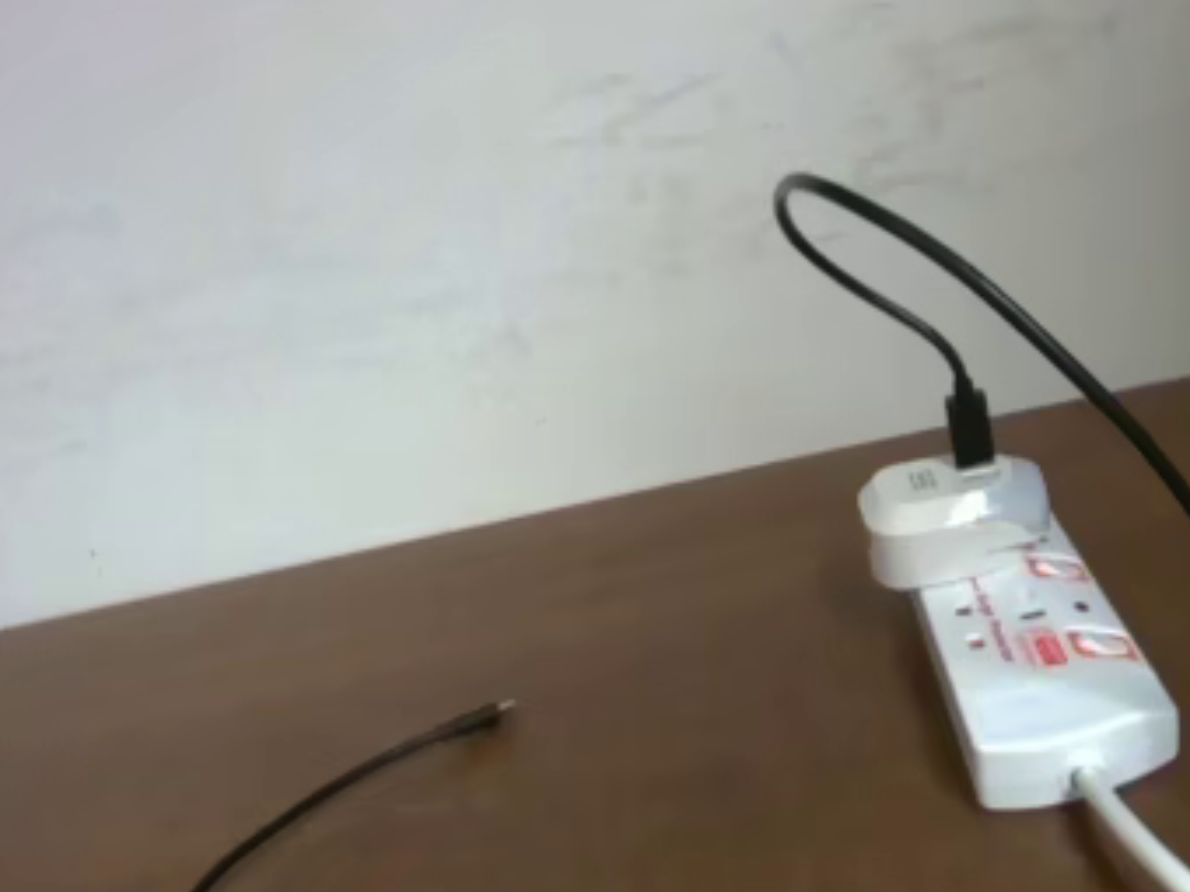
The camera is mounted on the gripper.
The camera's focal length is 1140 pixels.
Measure the width of the white adapter at (950, 515) from the image. Around 4.6 cm.
How far off is the white adapter at (950, 515) from whoever took this picture? Around 41.7 cm.
Check the length of the white adapter at (950, 515). Around 6.8 cm.
